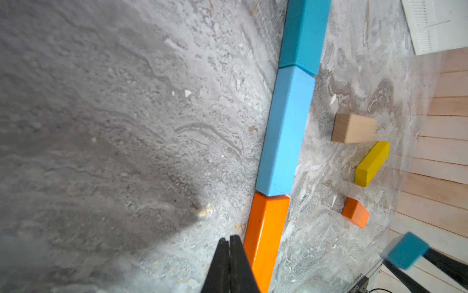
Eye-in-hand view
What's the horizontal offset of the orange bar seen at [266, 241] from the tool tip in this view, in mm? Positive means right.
28

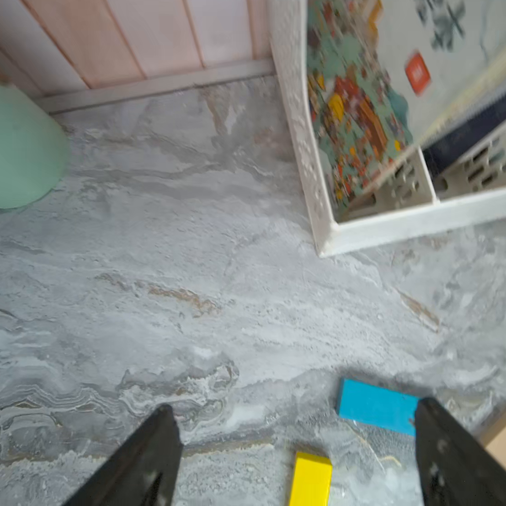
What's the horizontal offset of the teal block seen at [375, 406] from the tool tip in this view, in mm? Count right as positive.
68

